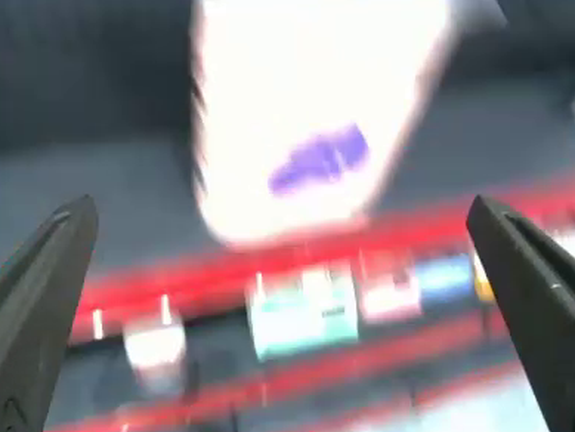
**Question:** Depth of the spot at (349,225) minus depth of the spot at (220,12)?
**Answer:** 16.9 cm.

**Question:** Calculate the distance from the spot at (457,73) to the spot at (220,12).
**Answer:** 40.0 cm.

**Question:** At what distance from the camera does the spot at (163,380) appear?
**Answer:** 70.8 cm.

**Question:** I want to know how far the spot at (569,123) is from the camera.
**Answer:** 55.4 cm.

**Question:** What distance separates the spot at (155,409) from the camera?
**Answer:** 68.4 cm.

